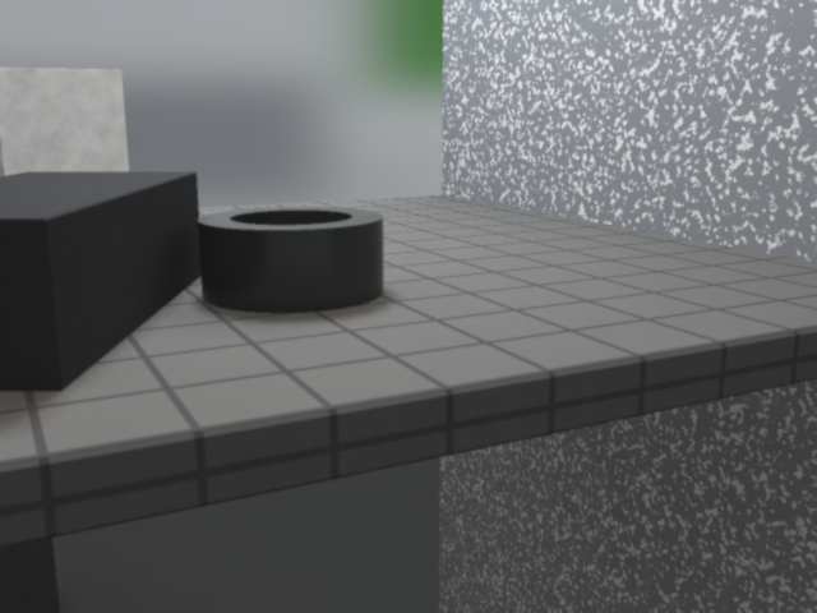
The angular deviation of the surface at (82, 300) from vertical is 0°.
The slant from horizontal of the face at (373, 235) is 90°.
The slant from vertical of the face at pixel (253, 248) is 0°.
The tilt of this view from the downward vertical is 77°.
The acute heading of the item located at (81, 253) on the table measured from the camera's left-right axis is 90°.
